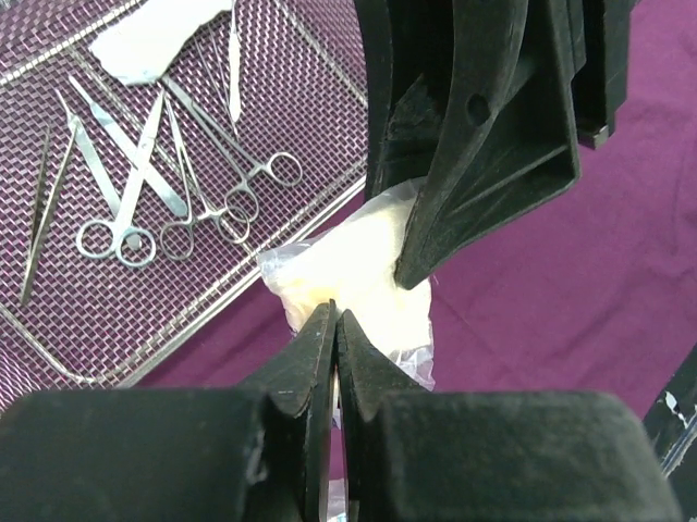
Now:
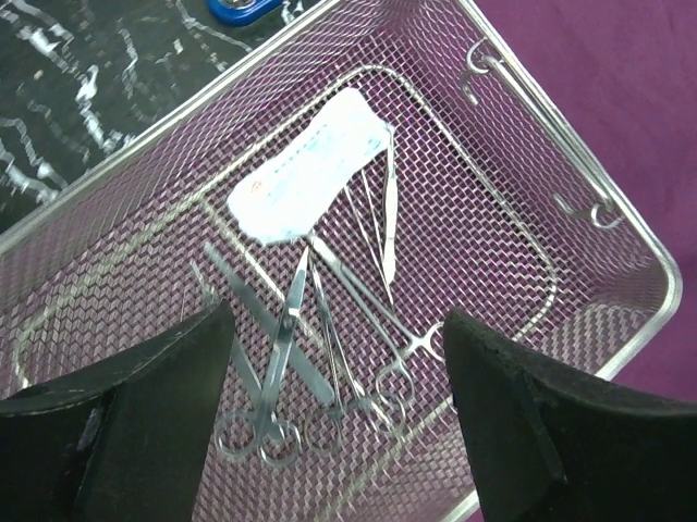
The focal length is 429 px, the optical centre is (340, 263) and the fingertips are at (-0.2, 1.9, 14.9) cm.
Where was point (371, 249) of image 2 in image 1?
[220, 94]
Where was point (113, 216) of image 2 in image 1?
out of view
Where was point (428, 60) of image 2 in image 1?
out of view
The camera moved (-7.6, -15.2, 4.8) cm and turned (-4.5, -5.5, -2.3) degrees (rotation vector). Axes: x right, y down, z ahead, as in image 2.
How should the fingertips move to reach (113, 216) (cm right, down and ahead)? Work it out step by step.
In image 1: out of view, so can't triangulate
Depth by eye ≈ 24.8 cm
Right of the camera ≈ -13.3 cm
Down from the camera ≈ -2.7 cm
Offset = (right, down, depth) - fingertips = (-13.3, -2.7, 24.8) - (-0.2, 1.9, 14.9) = (-13.1, -4.6, 9.9) cm
Between the fingers? no
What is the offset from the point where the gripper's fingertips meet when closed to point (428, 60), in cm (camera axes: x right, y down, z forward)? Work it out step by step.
In image 1: out of view, so can't triangulate
Depth by eye ≈ 27.3 cm
Right of the camera ≈ 5.7 cm
Down from the camera ≈ -13.1 cm
Offset = (right, down, depth) - fingertips = (5.7, -13.1, 27.3) - (-0.2, 1.9, 14.9) = (5.9, -15.0, 12.4) cm
Between the fingers? no
